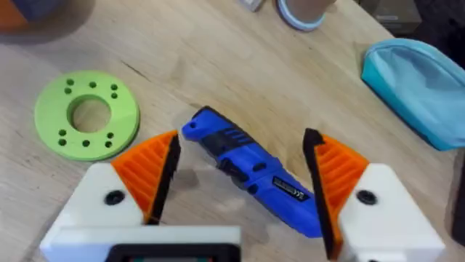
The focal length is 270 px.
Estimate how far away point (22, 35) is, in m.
0.261
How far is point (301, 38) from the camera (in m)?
0.388
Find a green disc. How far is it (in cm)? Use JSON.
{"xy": [80, 86], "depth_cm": 25.4}
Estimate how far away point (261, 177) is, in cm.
25.4
